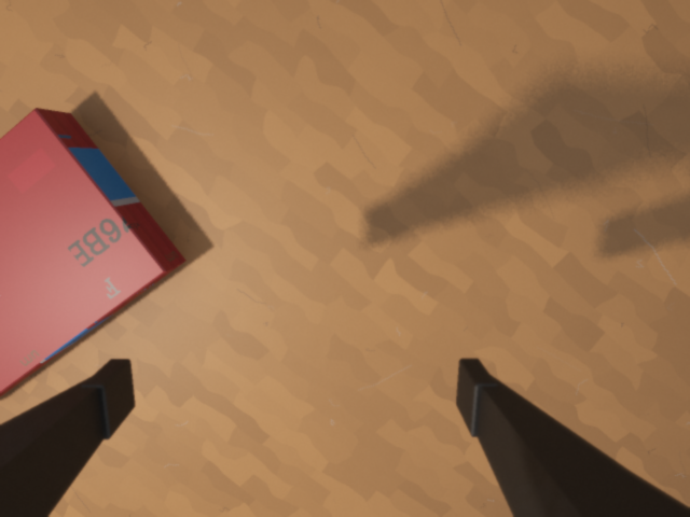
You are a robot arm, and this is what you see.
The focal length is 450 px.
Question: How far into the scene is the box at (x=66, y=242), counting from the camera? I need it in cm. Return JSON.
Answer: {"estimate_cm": 19.5}

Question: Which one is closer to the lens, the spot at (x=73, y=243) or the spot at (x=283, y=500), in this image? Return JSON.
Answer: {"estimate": "spot at (x=73, y=243)"}

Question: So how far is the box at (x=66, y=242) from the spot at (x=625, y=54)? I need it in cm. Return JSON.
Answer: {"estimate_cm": 25.4}

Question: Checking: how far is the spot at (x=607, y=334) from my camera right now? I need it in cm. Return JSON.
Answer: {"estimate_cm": 21.6}

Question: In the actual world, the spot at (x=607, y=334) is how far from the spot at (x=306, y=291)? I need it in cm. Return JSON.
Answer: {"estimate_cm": 14.8}

